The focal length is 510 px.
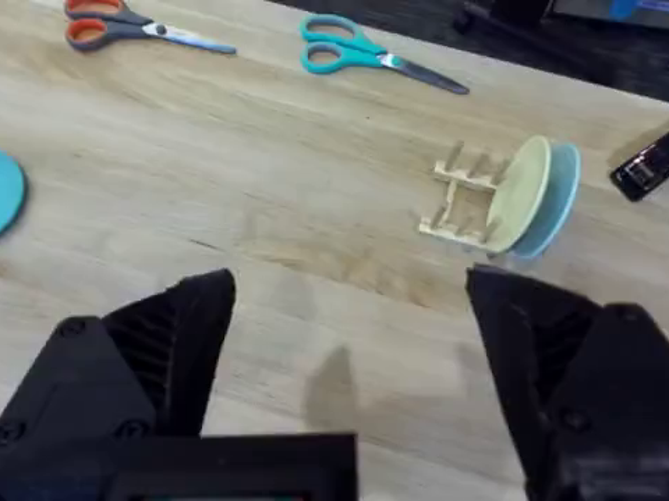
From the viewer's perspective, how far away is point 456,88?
577mm

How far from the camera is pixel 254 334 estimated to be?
0.497 metres

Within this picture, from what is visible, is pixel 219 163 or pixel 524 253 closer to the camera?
pixel 524 253

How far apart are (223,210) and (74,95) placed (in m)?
0.226

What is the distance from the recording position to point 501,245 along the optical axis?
1.503 feet

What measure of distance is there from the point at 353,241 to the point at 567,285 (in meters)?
0.222

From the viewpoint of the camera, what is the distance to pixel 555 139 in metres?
0.563

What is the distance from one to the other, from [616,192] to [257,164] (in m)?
0.390

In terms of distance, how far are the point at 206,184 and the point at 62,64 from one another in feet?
0.768

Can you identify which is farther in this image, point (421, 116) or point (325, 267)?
point (421, 116)

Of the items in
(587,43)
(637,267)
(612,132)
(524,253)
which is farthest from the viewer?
(587,43)

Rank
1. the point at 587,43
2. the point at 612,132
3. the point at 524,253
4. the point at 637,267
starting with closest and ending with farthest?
the point at 524,253 → the point at 637,267 → the point at 612,132 → the point at 587,43

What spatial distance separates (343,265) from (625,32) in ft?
5.790

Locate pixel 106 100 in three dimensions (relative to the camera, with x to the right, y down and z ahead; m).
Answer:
(-0.256, -0.169, 0.577)

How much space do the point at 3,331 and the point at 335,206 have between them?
34.4 cm

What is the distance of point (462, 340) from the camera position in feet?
1.621

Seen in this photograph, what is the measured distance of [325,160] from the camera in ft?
1.819

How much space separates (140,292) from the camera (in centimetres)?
50.9

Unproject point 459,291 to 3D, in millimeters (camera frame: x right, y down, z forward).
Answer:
(125, 41, 508)

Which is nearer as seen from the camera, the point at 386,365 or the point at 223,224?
the point at 386,365

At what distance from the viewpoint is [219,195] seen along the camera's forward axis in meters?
0.541

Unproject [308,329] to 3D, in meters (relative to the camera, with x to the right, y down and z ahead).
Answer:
(-0.025, 0.077, 0.498)

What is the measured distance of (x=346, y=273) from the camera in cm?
51.5
